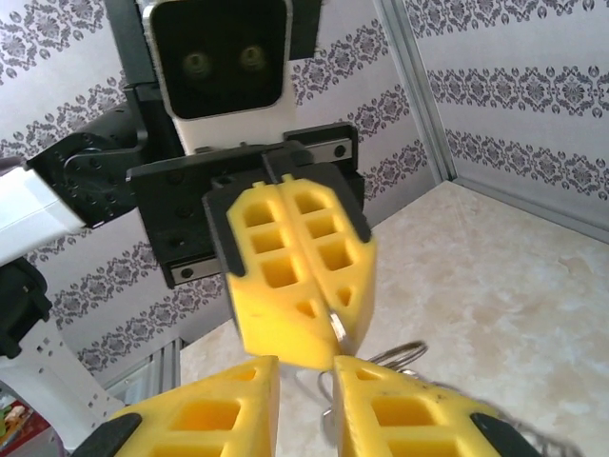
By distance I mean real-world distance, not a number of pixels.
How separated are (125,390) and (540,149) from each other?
912mm

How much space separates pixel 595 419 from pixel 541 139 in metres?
0.406

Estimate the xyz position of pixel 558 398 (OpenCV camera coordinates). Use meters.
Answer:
(0.278, 0.182, 0.407)

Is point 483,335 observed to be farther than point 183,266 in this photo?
Yes

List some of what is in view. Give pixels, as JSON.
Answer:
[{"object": "thin silvery wire keyring", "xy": [404, 353]}]

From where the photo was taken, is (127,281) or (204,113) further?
(127,281)

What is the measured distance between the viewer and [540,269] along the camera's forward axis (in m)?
0.547

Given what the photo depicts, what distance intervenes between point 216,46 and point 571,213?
68.1cm

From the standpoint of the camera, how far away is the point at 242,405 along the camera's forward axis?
6.8 centimetres

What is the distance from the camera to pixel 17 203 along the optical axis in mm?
252

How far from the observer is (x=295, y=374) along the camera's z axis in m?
0.607

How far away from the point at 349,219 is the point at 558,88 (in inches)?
21.48

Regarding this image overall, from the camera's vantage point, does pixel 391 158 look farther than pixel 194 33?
Yes

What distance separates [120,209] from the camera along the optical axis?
237 millimetres

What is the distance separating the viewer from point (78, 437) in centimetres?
44.7

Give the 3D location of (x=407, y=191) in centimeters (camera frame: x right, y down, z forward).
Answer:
(24.6, -9.7, 89.5)

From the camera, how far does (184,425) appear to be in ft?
0.222

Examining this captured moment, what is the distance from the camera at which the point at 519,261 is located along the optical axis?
22.73 inches
